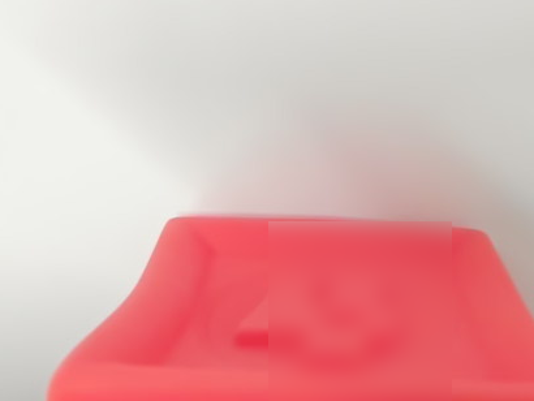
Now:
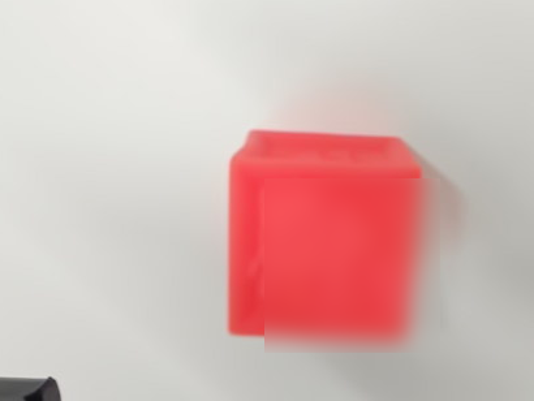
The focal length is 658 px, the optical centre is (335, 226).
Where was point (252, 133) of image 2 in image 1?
[175, 224]
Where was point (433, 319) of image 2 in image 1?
out of view
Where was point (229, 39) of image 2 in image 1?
[121, 33]
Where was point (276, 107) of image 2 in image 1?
[226, 174]
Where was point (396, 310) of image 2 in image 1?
out of view
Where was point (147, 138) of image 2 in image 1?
out of view
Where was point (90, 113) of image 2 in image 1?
out of view
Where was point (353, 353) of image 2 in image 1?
out of view
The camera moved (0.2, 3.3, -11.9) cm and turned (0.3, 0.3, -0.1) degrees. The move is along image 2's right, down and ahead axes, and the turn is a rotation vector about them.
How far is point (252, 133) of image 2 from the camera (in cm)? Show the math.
In image 1: (175, 224)
Lens distortion: small
Corrected for the turn = (175, 224) rotated by (-0.3, -0.3, 0.1) degrees = (171, 227)
Disparity in y = 227 - 133 = 94 px
Pixels from centre = 227 - 226 = 1 px
Depth = (focal length * move down - pixels from centre * move ahead) / disparity = (658 * 3.3 - 1 * (-11.9)) / 94 = (2171.4 - (-11.9)) / 94 = 2183.3 / 94 = 23.2 cm
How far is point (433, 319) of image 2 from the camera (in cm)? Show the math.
In image 1: out of view, so can't triangulate
Depth: about 25.2 cm
